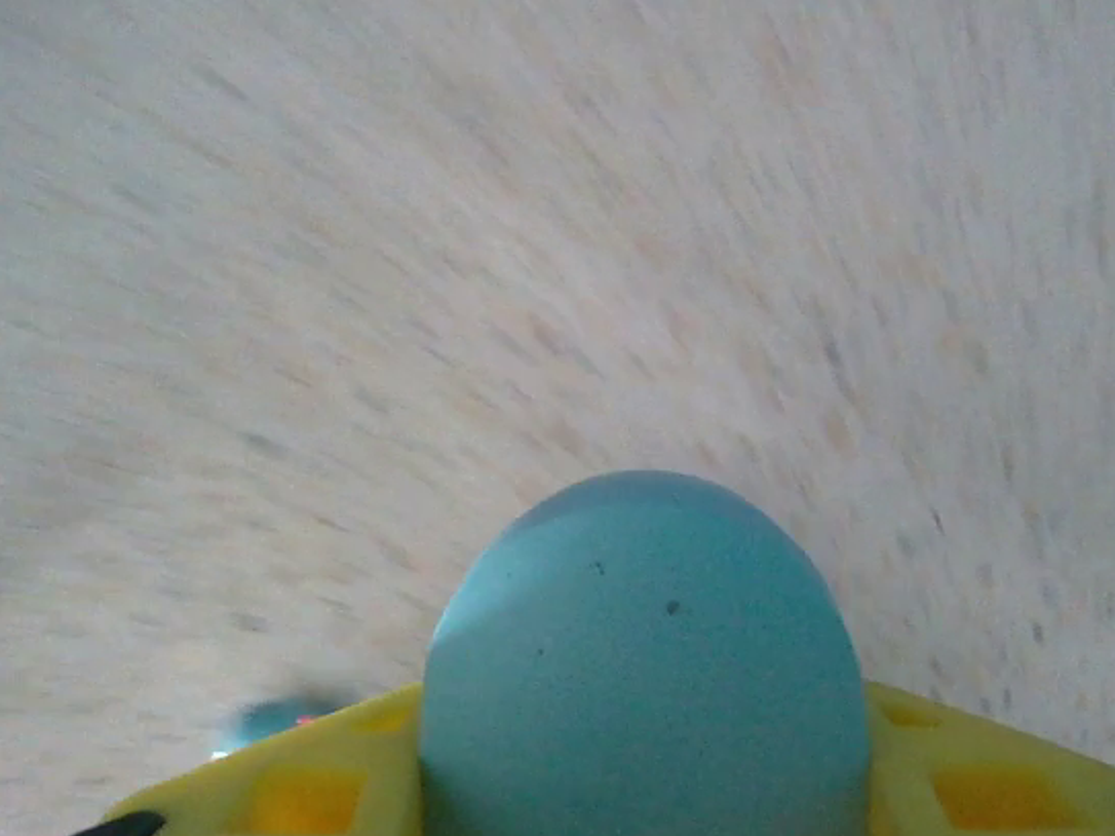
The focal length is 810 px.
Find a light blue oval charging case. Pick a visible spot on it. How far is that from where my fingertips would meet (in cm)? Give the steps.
Where the fingertips would meet: at (645, 725), depth ≈ 9.3 cm
Light blue oval charging case: at (645, 717), depth ≈ 7.0 cm
Ahead = object depth - fingertip depth = 7.0 - 9.3 = -2.3 cm
Right of the fingertips ≈ 0.0 cm
Down from the fingertips ≈ -0.9 cm
Total distance = √(ahead² + right² + down²) = √((-2.3)² + 0.0² + (-0.9)²) = 2.5 cm
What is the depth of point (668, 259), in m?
0.170
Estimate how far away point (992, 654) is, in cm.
14.7
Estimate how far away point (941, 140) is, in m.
0.165
